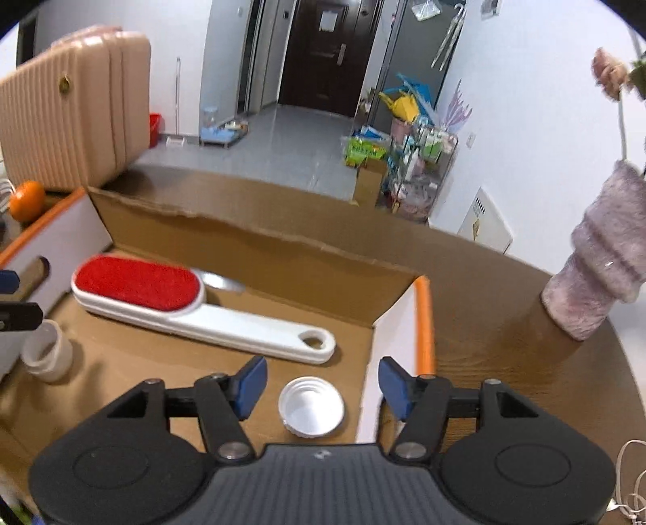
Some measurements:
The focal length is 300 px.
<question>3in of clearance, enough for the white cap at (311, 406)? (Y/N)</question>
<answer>Y.</answer>
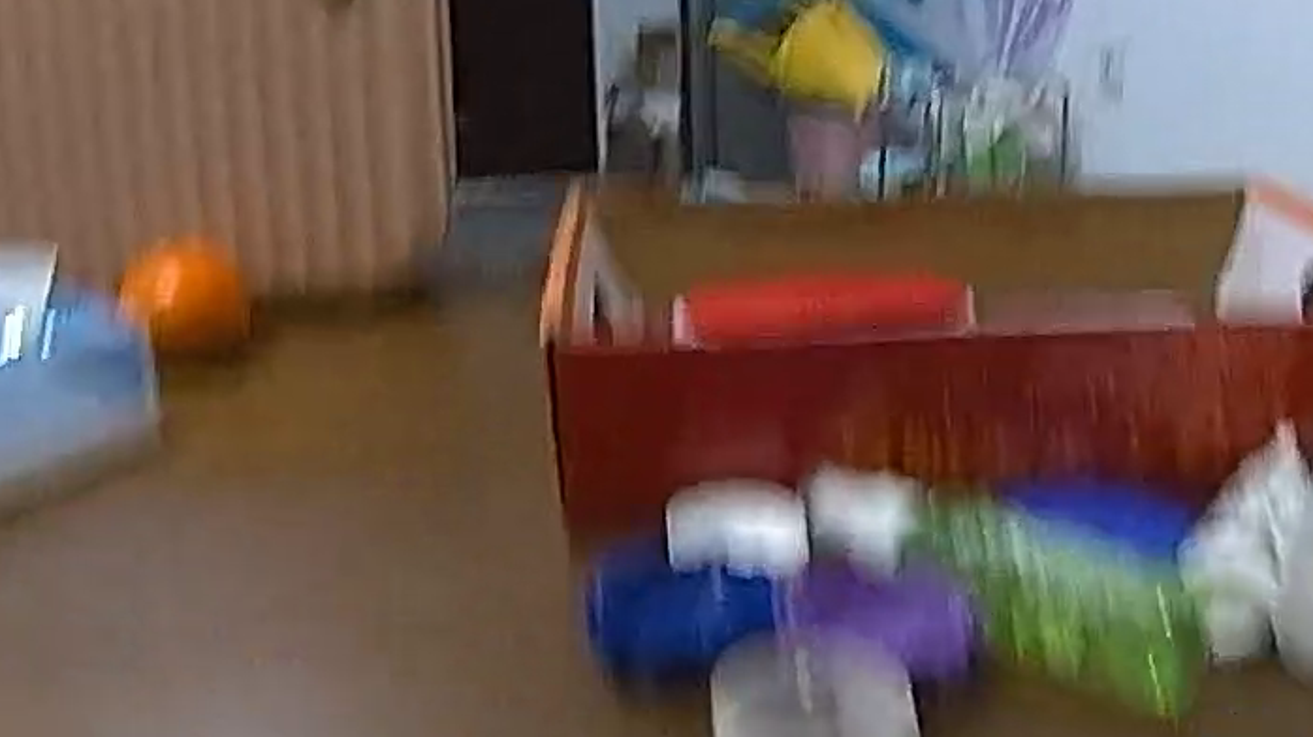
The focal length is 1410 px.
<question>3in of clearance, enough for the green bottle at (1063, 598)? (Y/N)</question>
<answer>Y.</answer>
